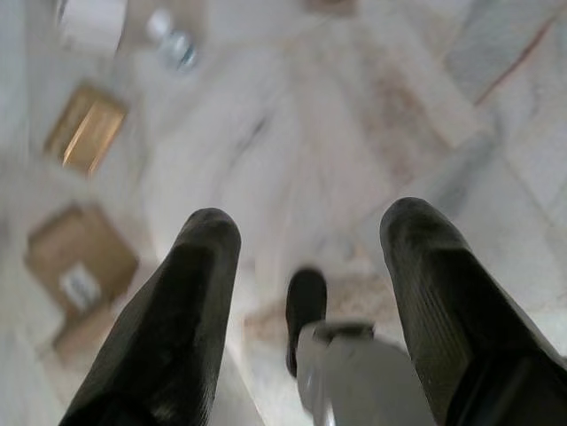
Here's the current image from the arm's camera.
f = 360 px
The surface at (400, 33) has a depth from the camera of 65.0 cm.
The segment joining the surface at (97, 74) and the surface at (38, 388) has a length of 56.6 cm.
The Euclidean distance from the surface at (3, 223) to the surface at (400, 33) measures 78.6 cm.
The z-distance from the camera to the surface at (342, 144) is 64.8 cm.
The surface at (100, 258) appears at a camera distance of 63.1 cm.
Along the camera's viewing axis, the surface at (38, 388) is 64.1 cm out.
